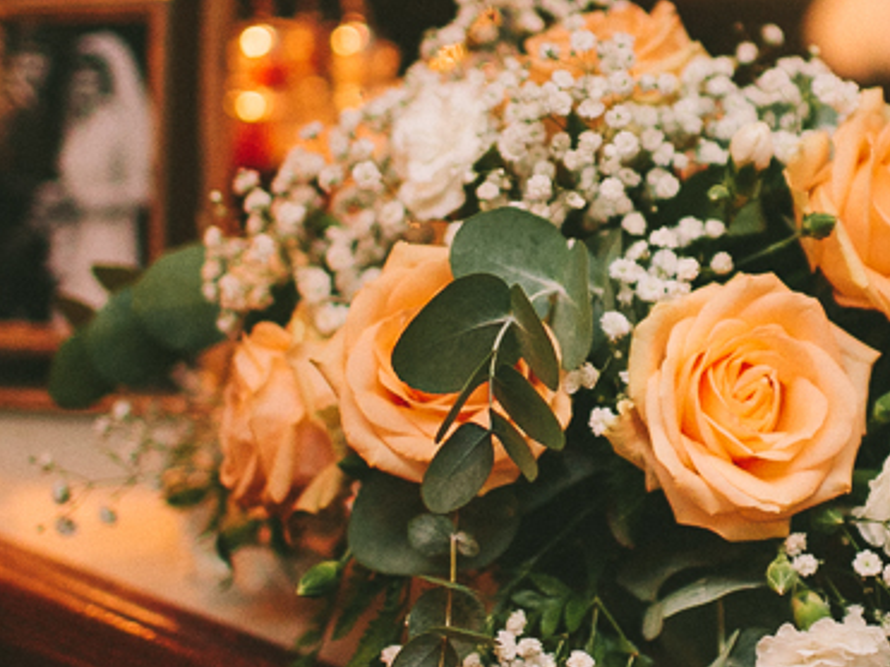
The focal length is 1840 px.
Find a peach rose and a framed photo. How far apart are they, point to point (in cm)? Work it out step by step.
Peach rose: pixel (744, 406), depth ≈ 49.0 cm
Framed photo: pixel (51, 137), depth ≈ 78.9 cm
Offset across the image ≈ 30.1 cm
Depth offset = 78.9 − 49.0 = 29.9 cm
Total distance = √(offset across the image² + depth offset²) = √(30.1² + 29.9²) = 42.4 cm
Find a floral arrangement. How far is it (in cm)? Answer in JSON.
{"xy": [701, 418], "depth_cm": 48.6}
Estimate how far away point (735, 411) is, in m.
0.49
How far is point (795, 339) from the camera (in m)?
0.51
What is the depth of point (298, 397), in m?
0.56
